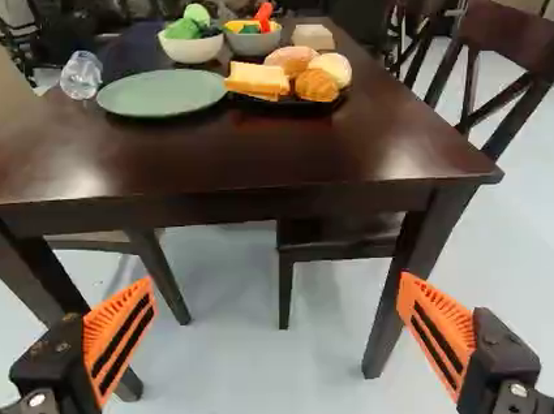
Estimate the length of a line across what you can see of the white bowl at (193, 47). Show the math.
Real span ≈ 14.5 cm
Opposite edges: (162, 47), (220, 48)
Apparent span = √((220 − 162)² + (48 − 47)²) = 58 px
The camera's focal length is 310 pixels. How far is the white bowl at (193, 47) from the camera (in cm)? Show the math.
Distance from the camera = focal length × real span ÷ apparent span = 310 × 14.5 ÷ 58 = 77.5 cm
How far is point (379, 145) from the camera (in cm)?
48.0
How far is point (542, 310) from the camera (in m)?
1.065
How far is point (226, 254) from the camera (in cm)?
124.8
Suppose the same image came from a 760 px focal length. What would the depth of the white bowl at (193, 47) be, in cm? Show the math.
Distance from the camera = focal length × real span ÷ apparent span = 760 × 14.5 ÷ 58 = 190.0 cm
